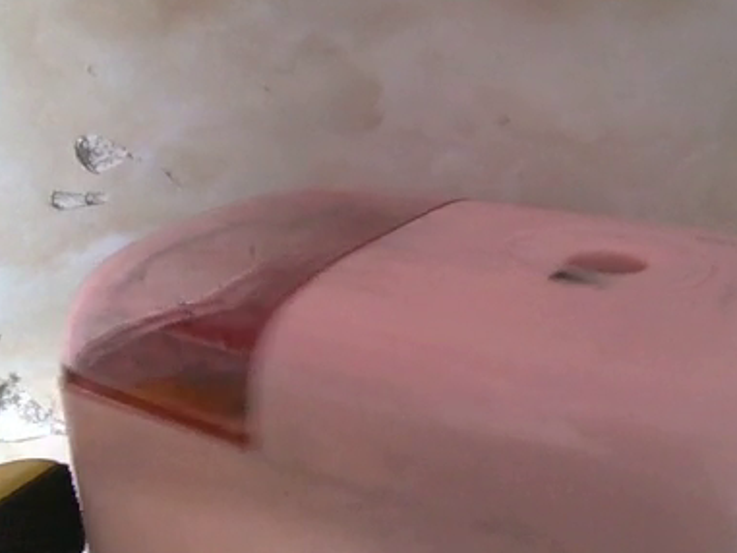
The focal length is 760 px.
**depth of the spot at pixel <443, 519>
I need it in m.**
0.076 metres.

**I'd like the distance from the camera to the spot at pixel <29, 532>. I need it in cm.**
9.1 centimetres.

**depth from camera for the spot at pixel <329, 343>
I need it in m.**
0.080 metres.

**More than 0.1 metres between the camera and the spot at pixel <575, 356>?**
No.

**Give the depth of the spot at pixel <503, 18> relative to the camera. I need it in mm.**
110 millimetres.

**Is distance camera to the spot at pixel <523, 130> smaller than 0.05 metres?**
No.

